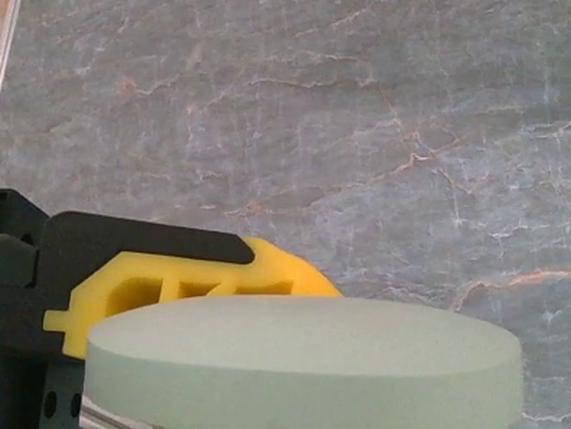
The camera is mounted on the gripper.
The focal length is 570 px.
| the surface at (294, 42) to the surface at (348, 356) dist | 40.8 centimetres |
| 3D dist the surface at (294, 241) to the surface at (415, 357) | 35.7 centimetres |
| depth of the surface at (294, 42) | 44.5 centimetres |
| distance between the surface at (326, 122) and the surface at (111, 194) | 20.9 centimetres |
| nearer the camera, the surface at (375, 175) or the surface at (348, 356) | The surface at (348, 356) |
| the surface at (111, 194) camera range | 50.3 centimetres |
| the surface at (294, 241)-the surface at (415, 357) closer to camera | The surface at (415, 357) |
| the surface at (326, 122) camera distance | 42.5 centimetres |
